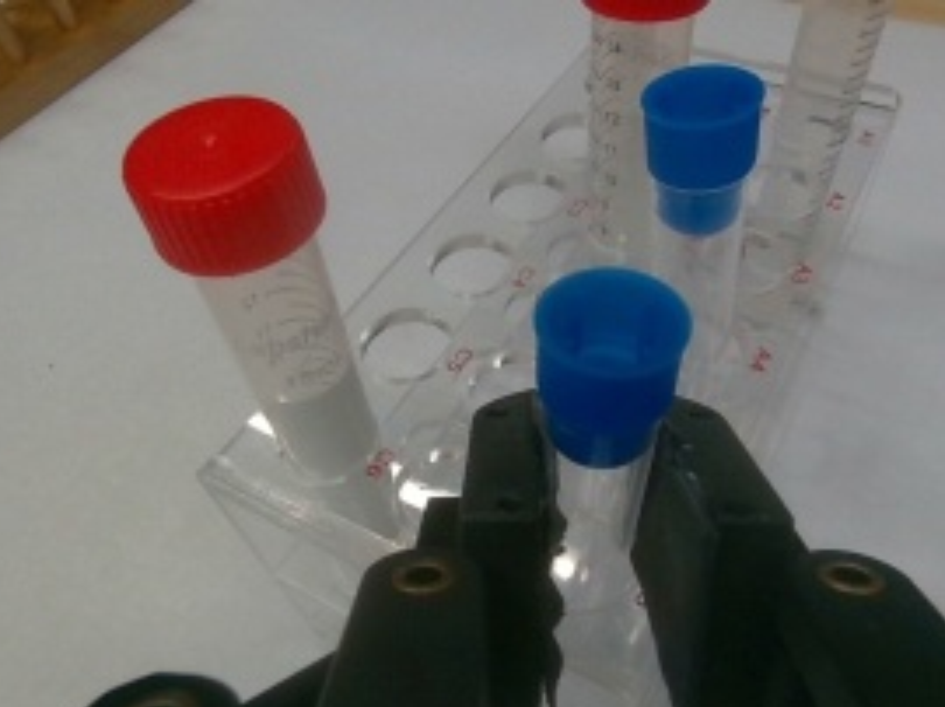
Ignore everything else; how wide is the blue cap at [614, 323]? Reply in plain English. Measured across, the blue cap at [614, 323] comes to 12 mm.
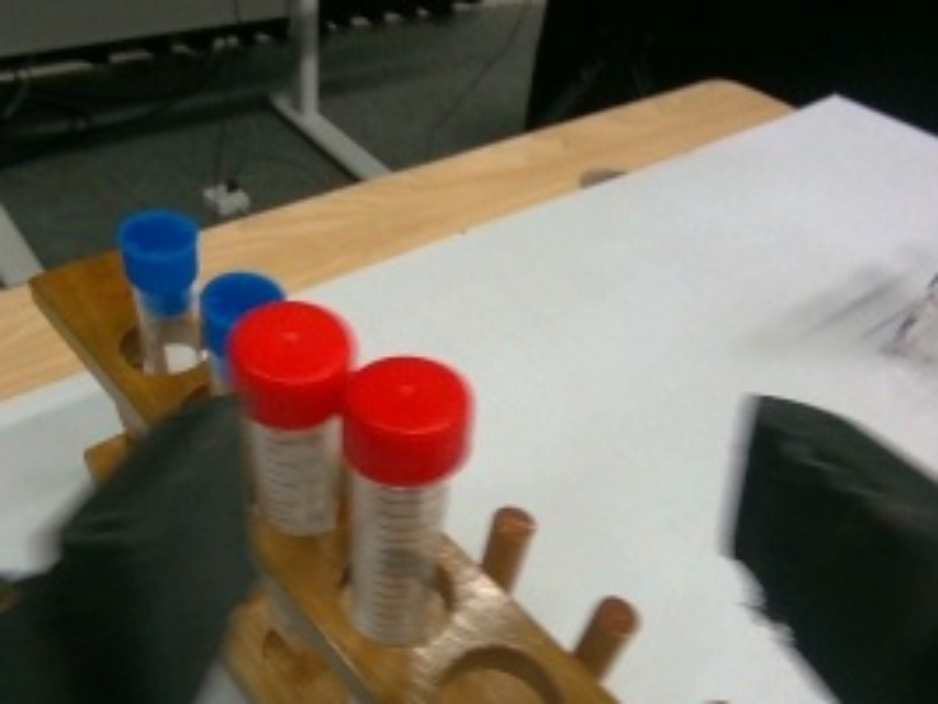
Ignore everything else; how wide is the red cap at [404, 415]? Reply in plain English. Measured across, the red cap at [404, 415] comes to 20 mm.
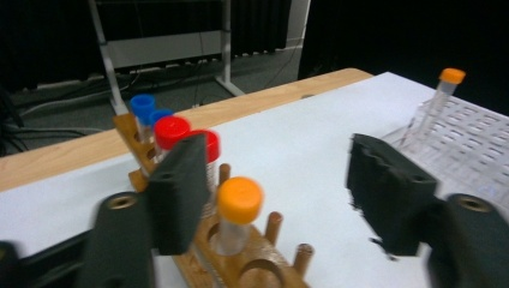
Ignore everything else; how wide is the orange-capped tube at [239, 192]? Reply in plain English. Measured across, the orange-capped tube at [239, 192] comes to 17 mm.
